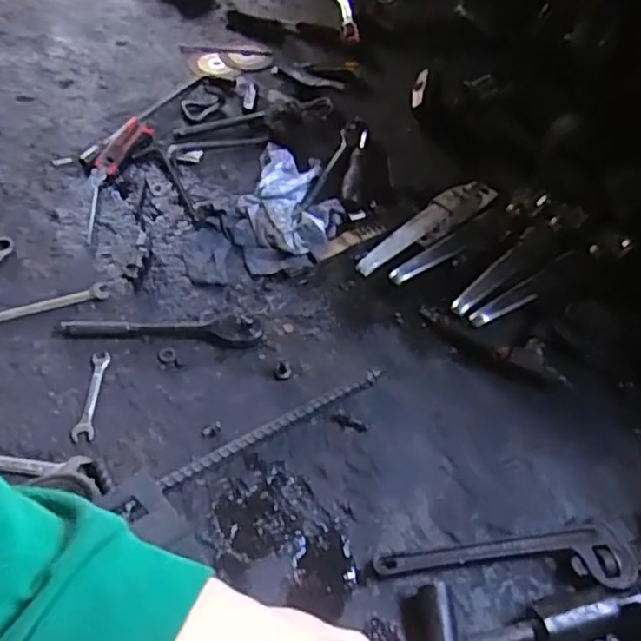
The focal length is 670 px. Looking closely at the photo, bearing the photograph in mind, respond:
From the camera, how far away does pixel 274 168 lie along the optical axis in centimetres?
103.5

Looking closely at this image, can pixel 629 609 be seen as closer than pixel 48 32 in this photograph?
Yes

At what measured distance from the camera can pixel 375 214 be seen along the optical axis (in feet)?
3.19

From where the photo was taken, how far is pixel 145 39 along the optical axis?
129.6 centimetres

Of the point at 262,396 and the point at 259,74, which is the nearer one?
the point at 262,396

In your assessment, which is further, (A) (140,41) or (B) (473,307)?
(A) (140,41)

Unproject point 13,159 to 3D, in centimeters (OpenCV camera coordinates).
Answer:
(-47.8, -25.1, 104.3)

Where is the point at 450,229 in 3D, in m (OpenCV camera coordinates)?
(0.186, -0.130, 0.963)

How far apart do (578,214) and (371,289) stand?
352 mm

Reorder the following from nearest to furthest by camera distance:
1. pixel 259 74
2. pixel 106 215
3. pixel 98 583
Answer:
1. pixel 98 583
2. pixel 106 215
3. pixel 259 74

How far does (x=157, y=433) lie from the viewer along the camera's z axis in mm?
762

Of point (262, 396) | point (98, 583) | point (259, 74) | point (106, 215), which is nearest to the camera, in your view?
point (98, 583)

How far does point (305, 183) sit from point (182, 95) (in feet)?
0.99

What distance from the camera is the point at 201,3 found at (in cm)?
134.3

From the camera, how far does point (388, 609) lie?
26.27 inches

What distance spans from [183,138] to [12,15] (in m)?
0.51

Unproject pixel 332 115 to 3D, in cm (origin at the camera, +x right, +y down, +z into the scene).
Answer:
(2.0, -34.5, 113.0)

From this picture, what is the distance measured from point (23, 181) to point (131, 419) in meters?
0.46

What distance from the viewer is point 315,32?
4.278ft

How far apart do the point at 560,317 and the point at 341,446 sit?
34.8 centimetres

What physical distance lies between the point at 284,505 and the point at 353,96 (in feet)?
2.41

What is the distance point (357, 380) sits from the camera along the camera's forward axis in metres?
0.82

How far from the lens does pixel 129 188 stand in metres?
1.01
